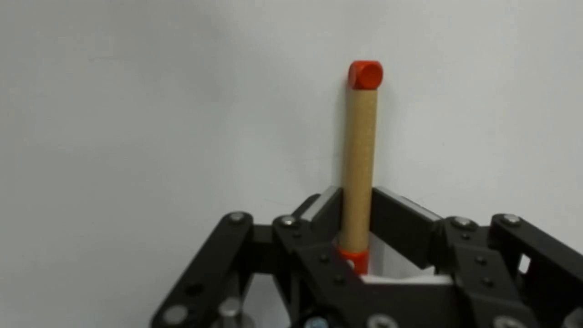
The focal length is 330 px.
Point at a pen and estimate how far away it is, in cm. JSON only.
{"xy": [360, 155], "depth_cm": 14.6}
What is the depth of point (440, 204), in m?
0.17
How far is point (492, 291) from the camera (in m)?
0.08
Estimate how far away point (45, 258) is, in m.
0.17
